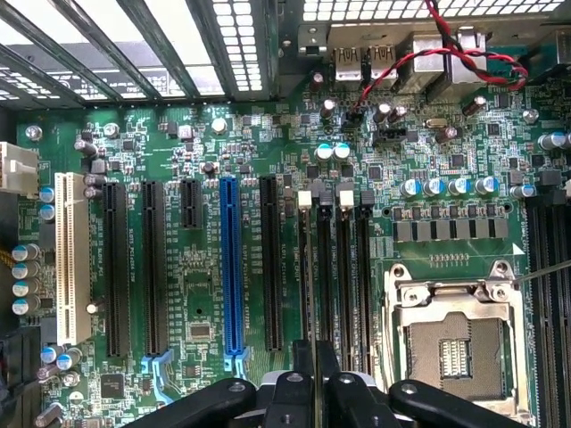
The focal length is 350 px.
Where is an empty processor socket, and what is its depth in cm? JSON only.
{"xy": [454, 343], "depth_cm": 18.4}
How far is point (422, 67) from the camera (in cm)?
16.3
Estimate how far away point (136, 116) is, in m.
0.19
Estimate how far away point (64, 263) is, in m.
0.17
